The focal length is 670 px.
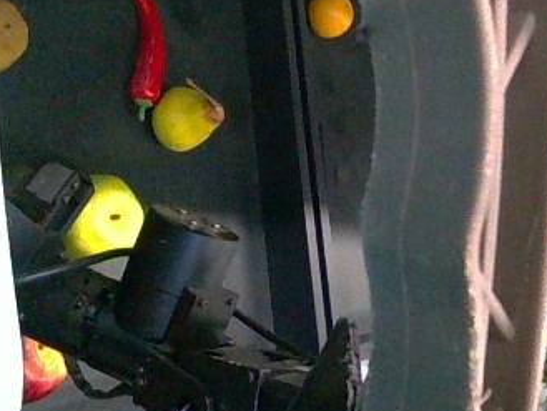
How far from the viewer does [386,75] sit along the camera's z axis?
0.211ft

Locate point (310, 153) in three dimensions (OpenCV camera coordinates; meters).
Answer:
(0.054, -0.074, 0.956)

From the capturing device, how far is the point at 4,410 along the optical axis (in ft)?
0.798

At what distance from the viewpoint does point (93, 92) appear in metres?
0.688

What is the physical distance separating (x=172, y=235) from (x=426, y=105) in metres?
0.325

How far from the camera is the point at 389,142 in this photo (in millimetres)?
64

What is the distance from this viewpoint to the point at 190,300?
37.4 centimetres

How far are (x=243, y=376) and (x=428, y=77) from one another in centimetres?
29.6

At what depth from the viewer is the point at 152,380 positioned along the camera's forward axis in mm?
371

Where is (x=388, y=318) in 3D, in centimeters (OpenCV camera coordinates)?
(1.1, 1.1, 6.3)

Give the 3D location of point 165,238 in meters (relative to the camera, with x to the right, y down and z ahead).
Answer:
(-0.060, 0.019, 0.379)

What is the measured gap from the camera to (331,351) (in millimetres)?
87

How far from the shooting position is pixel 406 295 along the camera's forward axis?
0.203ft

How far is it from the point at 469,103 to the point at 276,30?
36.54 inches

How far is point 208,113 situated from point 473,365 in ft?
2.312

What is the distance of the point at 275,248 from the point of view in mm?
930

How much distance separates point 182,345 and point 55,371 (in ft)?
0.607
